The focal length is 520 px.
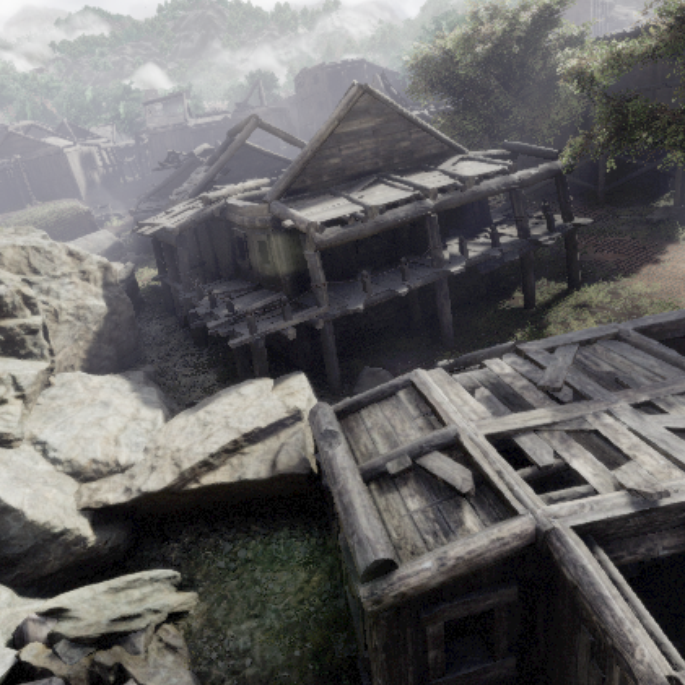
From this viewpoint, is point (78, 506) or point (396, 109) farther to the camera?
point (396, 109)

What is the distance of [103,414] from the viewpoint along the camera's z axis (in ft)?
43.6

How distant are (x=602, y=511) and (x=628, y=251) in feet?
71.3

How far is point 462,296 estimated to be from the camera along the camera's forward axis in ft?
72.6

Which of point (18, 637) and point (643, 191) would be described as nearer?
point (18, 637)

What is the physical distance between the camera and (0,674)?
316 inches

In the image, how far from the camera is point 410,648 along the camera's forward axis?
728cm

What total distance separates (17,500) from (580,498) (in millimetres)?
10262

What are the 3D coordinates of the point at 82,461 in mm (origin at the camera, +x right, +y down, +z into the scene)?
(-6034, 2732, 11446)

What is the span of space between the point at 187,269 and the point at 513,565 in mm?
16630

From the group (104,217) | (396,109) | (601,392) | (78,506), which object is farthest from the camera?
(104,217)

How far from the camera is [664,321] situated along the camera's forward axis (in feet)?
38.7

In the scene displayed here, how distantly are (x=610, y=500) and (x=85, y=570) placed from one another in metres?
9.89

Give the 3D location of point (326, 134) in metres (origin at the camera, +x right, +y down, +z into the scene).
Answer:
(-0.62, -6.99, 17.29)

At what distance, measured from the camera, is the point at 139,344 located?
2198cm

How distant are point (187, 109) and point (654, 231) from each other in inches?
2167

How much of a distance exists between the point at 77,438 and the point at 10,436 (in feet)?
4.78

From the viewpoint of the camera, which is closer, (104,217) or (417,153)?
(417,153)

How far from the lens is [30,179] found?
52.1 m

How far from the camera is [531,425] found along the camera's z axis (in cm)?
896

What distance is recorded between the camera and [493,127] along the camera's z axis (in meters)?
31.3

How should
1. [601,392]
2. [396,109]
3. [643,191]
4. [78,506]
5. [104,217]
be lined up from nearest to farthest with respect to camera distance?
[601,392] → [78,506] → [396,109] → [643,191] → [104,217]

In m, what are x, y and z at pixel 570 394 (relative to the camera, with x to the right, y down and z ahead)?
(3.91, 0.89, 9.70)
